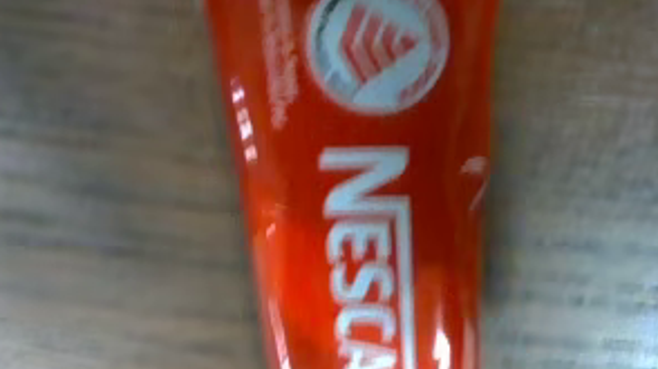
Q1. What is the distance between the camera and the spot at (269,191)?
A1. 3 inches

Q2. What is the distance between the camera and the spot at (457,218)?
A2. 3 inches

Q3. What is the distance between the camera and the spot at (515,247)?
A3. 4 inches

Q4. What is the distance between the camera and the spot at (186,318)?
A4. 4 inches

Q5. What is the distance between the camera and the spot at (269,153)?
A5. 3 inches

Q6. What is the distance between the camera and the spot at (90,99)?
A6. 4 inches

